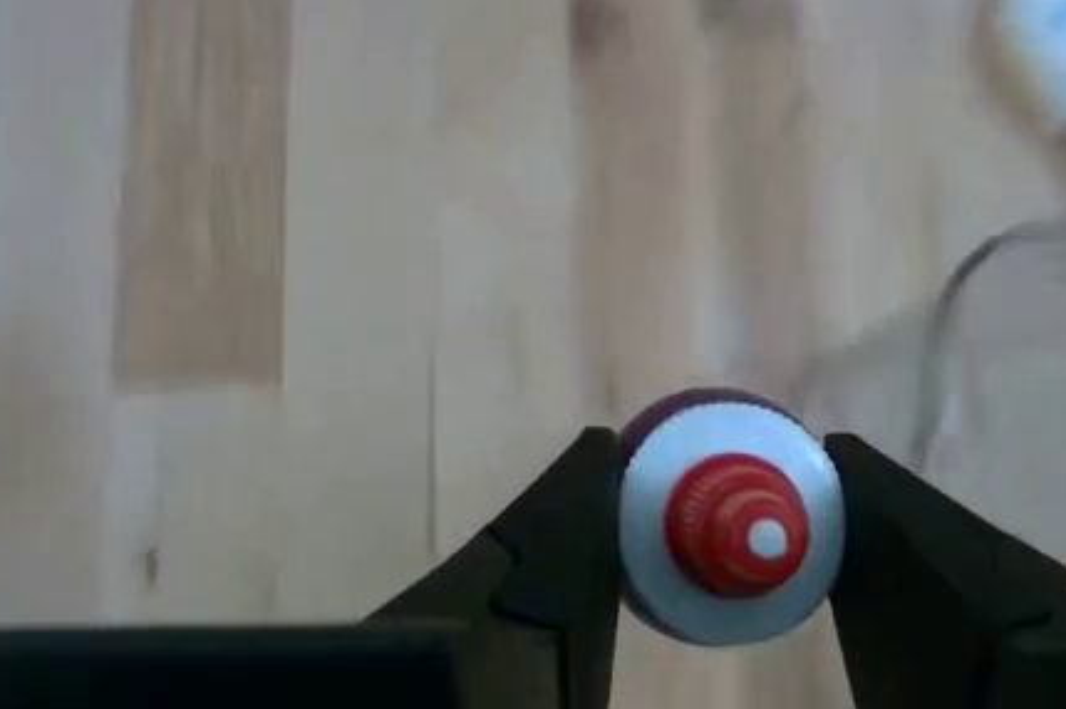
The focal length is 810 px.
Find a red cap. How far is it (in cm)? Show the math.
Location: (732, 544)
Opposite edges: (736, 454), (736, 596)
Size in the image = 596 − 454 = 142 px
Actual size ≈ 1.5 cm
Depth = focal length × actual size / size in the image = 810 × 1.5 / 142 = 8.6 cm
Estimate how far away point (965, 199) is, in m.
0.28
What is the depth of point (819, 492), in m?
0.09
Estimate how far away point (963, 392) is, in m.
0.27
